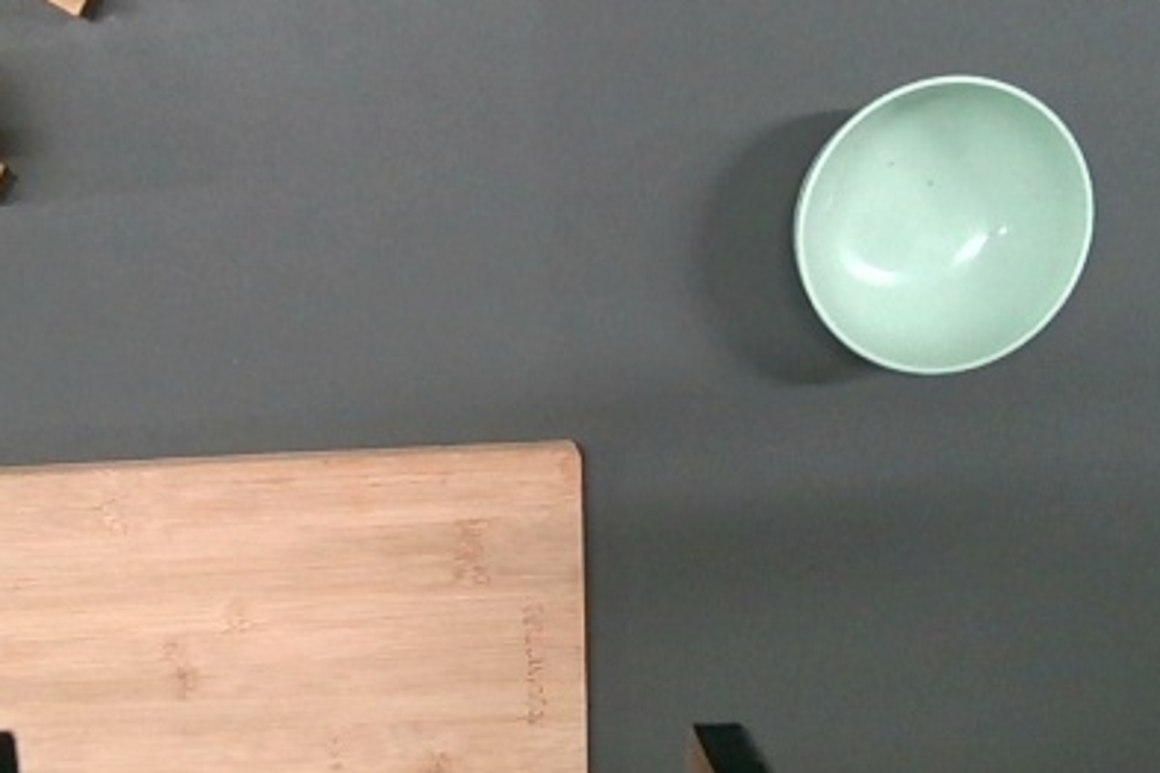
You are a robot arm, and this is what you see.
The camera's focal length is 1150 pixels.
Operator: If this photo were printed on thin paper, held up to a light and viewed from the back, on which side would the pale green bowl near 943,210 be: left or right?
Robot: left
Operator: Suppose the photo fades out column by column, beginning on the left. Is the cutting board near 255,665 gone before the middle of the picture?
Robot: yes
